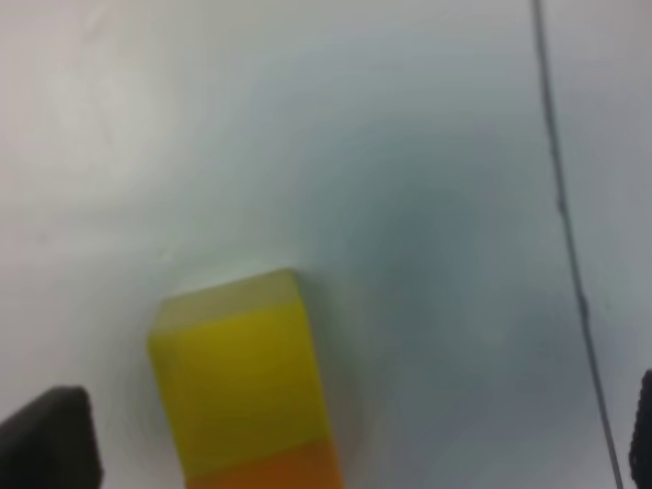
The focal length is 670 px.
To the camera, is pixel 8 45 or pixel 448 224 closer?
pixel 8 45

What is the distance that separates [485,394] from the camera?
0.773 ft

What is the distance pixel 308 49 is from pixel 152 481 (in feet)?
0.474

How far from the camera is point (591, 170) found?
0.231 m

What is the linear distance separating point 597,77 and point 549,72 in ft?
0.060

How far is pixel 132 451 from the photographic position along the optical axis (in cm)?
21.3

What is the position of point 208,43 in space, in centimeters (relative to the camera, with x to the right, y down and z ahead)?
(-3.4, -5.9, 19.7)

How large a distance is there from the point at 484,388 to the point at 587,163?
0.282 feet

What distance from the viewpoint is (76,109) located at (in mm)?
194

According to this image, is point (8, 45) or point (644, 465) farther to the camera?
point (8, 45)

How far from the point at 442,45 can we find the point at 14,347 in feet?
0.524

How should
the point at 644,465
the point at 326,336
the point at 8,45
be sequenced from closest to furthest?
the point at 644,465
the point at 8,45
the point at 326,336

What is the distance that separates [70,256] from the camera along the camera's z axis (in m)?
0.201

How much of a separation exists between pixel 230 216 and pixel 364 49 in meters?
0.066

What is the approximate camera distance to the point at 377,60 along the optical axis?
8.16 inches

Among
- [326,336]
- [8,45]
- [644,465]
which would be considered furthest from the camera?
[326,336]

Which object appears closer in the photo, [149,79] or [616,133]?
[149,79]

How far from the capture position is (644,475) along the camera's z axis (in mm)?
115

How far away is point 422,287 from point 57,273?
115 millimetres

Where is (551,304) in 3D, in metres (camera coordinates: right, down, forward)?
(0.080, 0.021, 0.236)

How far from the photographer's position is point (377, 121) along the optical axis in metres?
0.211

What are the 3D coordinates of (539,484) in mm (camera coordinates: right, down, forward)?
(78, 88, 246)

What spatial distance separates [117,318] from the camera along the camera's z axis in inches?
8.12
